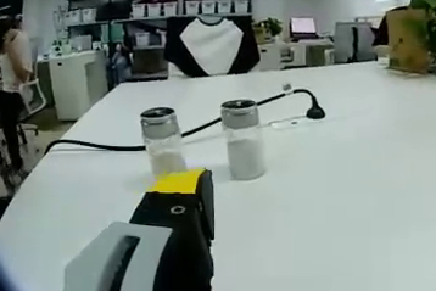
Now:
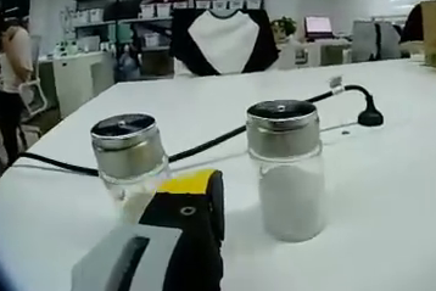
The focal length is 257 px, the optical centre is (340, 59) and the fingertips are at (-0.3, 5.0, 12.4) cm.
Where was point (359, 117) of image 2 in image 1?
[307, 113]
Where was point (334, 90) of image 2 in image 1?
[286, 92]
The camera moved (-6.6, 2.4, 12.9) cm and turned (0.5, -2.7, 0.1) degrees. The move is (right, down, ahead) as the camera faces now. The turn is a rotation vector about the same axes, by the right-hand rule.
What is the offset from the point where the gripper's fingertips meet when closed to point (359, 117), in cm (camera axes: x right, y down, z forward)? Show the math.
In image 1: (307, 113)
Lens distortion: small
With the camera's turn undone = (307, 113) rotated by (-0.5, 2.7, -0.1) degrees = (319, 115)
Shift in x = 319 - 359 = -40 px
Pixels from centre = 319 - 340 = -21 px
Depth = (focal length * move right - pixels from centre * move ahead) / shift = (257 * (-6.6) - (-21) * 12.9) / (-40) = (-1696.2 - (-270.9)) / (-40) = -1425.3 / (-40) = 35.6 cm
Right of the camera ~ 2.7 cm
Down from the camera ~ 8.3 cm
From the fingertips = (right, down, depth) - fingertips = (2.7, 8.3, 35.6) - (-0.3, 5.0, 12.4) = (3.0, 3.3, 23.2) cm
Between the fingers? no
